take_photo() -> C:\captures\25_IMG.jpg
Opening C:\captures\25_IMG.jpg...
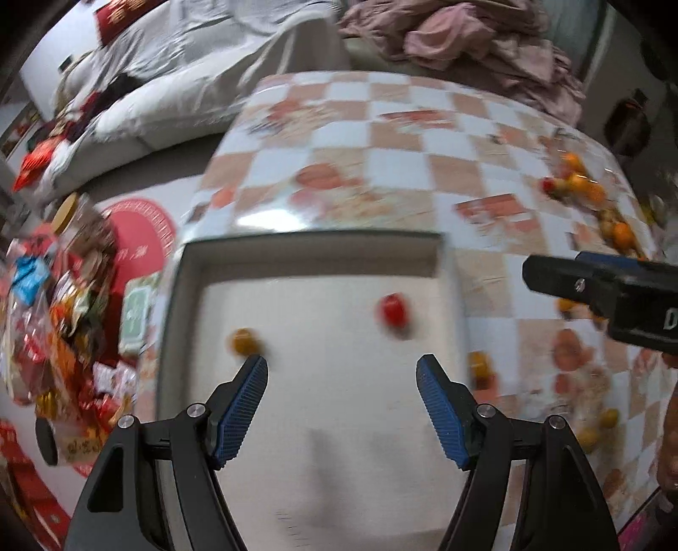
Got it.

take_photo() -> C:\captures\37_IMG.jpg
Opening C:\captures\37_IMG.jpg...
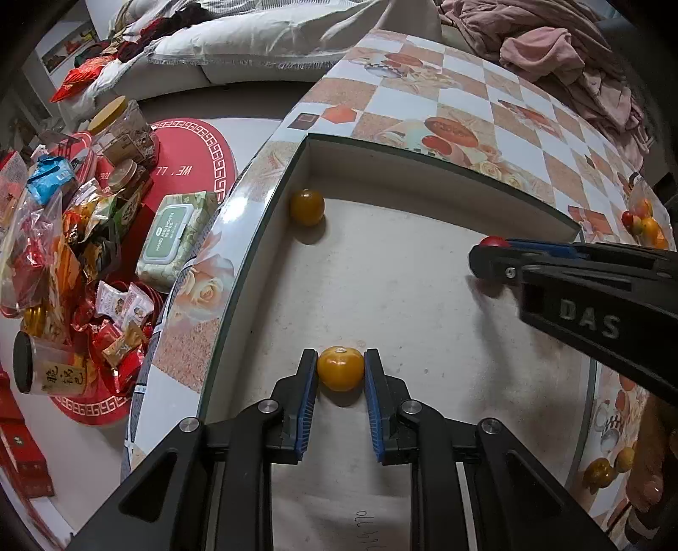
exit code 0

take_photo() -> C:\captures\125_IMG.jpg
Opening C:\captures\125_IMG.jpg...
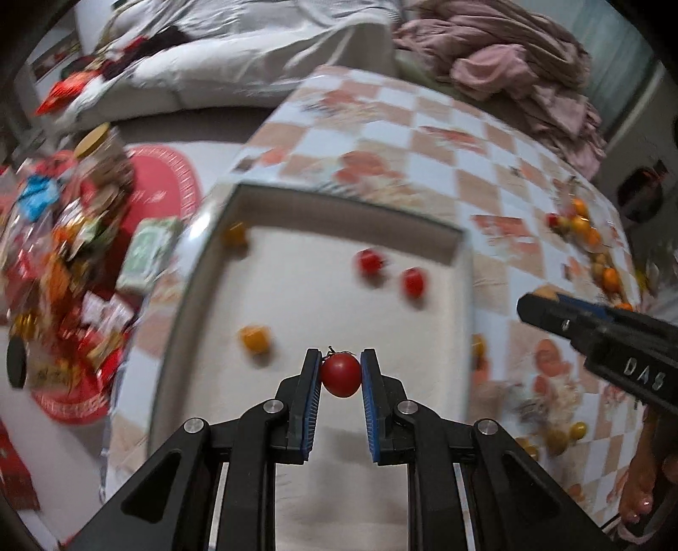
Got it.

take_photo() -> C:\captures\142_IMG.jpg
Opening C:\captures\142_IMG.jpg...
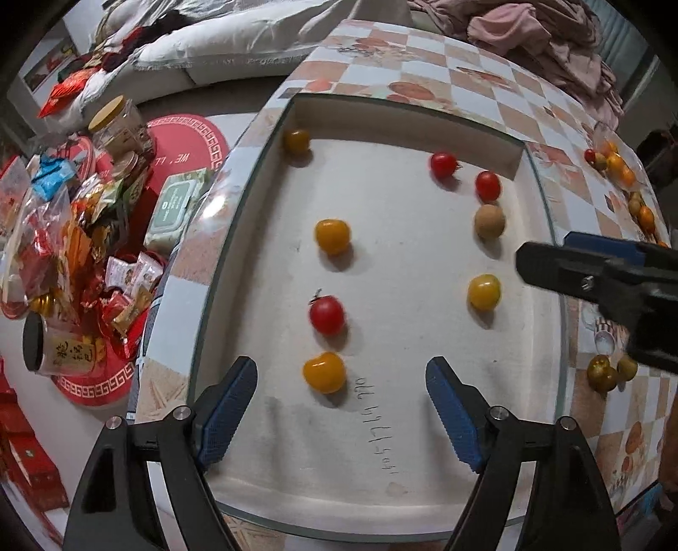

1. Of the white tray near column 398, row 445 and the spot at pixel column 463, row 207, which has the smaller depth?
The white tray near column 398, row 445.
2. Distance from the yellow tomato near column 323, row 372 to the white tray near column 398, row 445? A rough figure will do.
Roughly 0.06 m.
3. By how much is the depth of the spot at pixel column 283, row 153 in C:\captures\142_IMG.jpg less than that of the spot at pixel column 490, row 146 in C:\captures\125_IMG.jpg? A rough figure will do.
0.15 m.
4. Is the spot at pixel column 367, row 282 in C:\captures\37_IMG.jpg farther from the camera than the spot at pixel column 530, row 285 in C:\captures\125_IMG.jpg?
No.
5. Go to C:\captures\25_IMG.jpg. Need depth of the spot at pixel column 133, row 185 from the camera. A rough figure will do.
Roughly 1.06 m.
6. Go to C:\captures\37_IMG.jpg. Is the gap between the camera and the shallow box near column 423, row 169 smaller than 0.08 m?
No.
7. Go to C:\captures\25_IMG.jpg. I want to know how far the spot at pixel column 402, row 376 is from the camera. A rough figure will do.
Roughly 0.17 m.
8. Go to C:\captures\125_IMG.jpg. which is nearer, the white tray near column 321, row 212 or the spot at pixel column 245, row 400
The spot at pixel column 245, row 400.
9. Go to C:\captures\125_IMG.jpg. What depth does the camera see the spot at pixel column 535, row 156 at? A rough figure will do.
Roughly 0.35 m.
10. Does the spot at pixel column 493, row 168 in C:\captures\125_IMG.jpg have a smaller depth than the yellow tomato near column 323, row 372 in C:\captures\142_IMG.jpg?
No.
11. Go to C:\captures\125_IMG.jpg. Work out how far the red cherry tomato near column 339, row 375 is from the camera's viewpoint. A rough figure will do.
Roughly 0.11 m.
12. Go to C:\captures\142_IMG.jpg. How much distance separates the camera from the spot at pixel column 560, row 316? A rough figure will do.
Roughly 0.12 m.
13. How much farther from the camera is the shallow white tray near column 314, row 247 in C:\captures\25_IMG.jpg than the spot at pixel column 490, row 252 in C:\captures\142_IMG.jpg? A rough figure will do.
0.03 m.
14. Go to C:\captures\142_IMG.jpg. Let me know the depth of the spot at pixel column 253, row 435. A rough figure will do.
Roughly 0.13 m.
